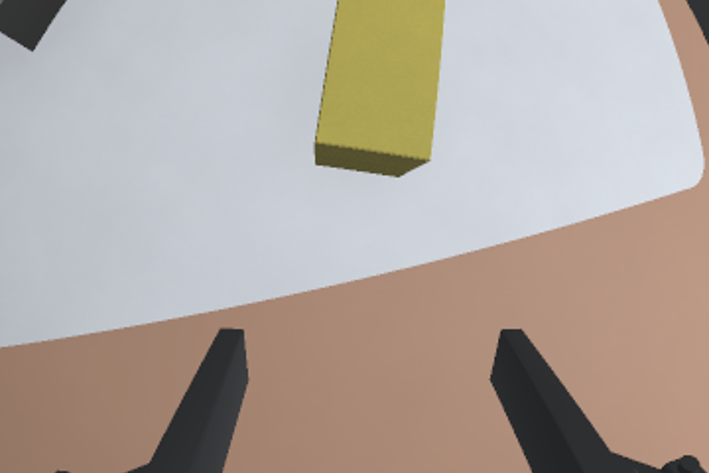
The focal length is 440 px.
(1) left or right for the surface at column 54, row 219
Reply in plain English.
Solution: Compared with the jaws, the surface at column 54, row 219 is off to the left.
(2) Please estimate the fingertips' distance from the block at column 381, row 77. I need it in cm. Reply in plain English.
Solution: Distance from the claw tips to the block at column 381, row 77 is estimated at 8.5 centimetres.
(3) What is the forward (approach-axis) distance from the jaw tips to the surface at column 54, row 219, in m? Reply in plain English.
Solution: The gripper's remaining advance to be level with the surface at column 54, row 219 is 0.075 metres.
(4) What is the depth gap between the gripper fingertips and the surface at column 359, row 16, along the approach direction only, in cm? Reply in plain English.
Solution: The axial distance from the jaws to the surface at column 359, row 16 is 5.1 centimetres.
